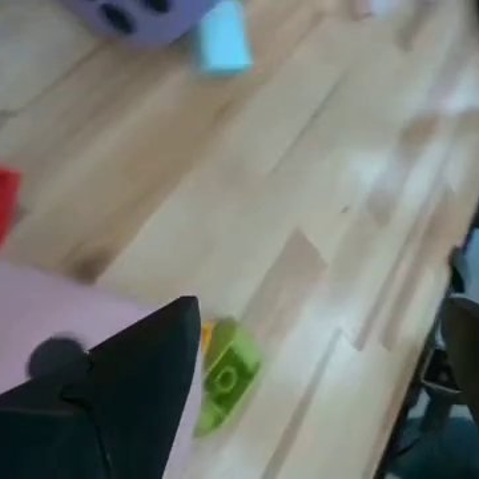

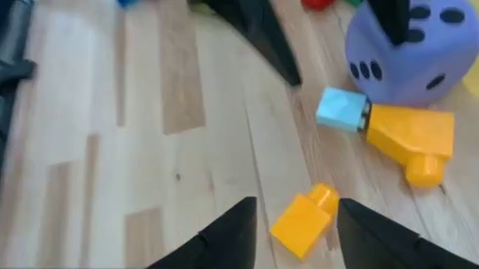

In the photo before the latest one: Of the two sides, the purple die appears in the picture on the left.
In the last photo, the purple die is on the right.
